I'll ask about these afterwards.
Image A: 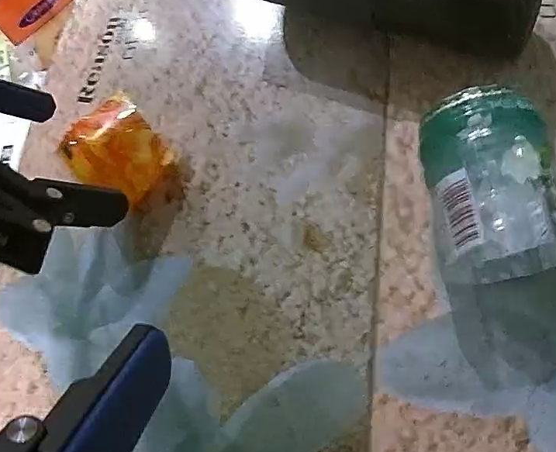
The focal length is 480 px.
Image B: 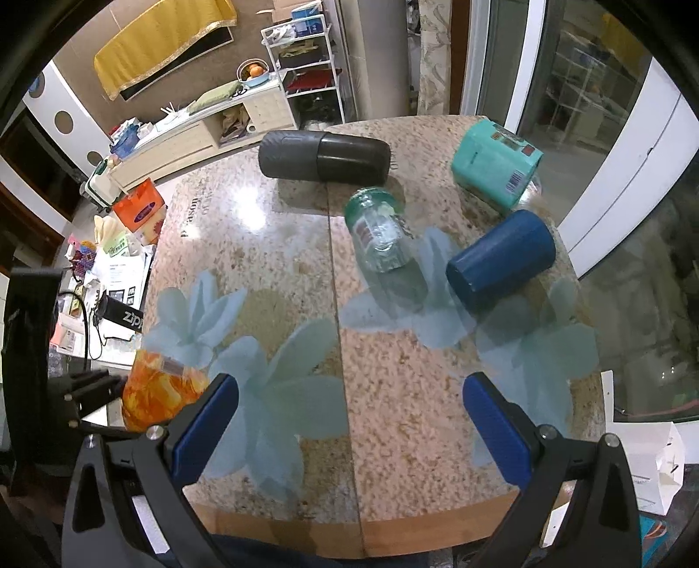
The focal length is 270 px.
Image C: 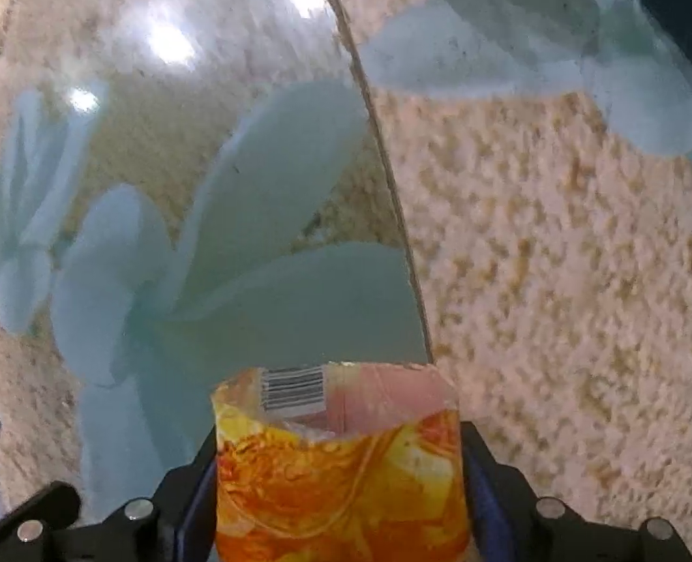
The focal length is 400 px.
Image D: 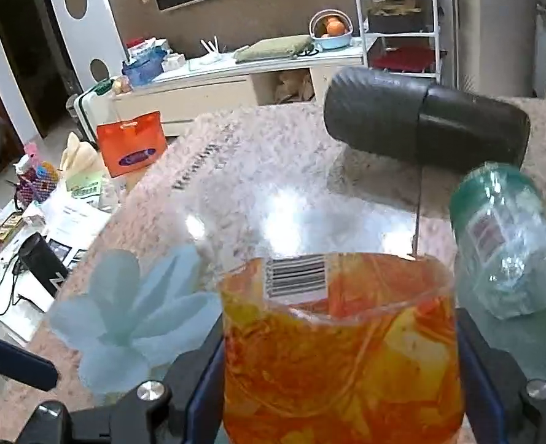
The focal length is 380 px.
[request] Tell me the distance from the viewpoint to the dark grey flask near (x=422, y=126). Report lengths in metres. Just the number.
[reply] 0.277
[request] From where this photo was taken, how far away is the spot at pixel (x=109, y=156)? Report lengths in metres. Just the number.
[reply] 0.852
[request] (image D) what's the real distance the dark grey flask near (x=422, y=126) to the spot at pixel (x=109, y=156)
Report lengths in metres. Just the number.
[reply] 0.781
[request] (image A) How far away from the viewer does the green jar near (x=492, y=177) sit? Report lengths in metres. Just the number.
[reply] 0.177
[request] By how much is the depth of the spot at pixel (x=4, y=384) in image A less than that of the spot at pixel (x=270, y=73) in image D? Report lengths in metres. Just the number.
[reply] 1.569
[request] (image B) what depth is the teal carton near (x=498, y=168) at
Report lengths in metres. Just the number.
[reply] 0.250
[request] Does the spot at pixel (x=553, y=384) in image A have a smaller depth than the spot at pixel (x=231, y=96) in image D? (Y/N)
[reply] Y
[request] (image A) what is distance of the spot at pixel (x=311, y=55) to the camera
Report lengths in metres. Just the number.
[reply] 0.299
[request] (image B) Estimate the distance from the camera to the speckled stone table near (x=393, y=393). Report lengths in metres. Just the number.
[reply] 0.263
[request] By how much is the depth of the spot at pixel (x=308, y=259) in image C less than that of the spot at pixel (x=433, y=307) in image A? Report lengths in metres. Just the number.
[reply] 0.098
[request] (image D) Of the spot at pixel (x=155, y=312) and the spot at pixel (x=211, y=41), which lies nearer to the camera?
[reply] spot at pixel (x=155, y=312)
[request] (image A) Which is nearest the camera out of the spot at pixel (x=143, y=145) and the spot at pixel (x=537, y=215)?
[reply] spot at pixel (x=537, y=215)
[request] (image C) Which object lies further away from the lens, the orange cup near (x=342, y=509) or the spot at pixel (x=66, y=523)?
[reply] spot at pixel (x=66, y=523)
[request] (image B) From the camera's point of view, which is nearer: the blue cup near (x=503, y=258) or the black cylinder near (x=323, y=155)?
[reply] blue cup
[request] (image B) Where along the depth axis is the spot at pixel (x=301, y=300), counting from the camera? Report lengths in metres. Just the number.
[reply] 0.313
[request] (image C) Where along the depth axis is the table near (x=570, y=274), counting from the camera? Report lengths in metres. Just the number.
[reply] 0.118
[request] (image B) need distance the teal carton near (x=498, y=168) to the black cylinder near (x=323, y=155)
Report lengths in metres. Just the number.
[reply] 0.216
